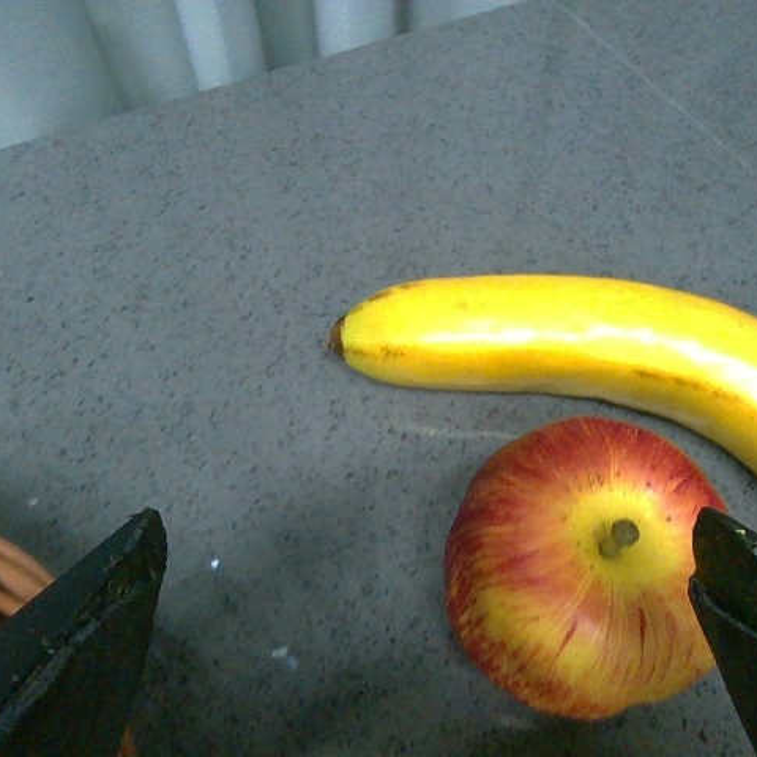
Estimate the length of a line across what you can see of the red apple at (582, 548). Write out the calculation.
Real span ≈ 6.8 cm
Edge pixels: (572, 717), (590, 418)
Apparent span = √((590 - 572)² + (717 - 418)²) = 300 px
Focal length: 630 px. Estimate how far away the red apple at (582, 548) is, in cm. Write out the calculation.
Distance = focal length × real span / apparent span = 630 × 6.8 / 300 = 14.3 cm
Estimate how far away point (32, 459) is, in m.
0.22
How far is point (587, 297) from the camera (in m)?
0.21
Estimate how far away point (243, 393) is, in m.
0.24
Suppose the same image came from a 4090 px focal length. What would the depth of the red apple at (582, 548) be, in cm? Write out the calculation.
Distance = focal length × real span / apparent span = 4090 × 6.8 / 300 = 92.7 cm
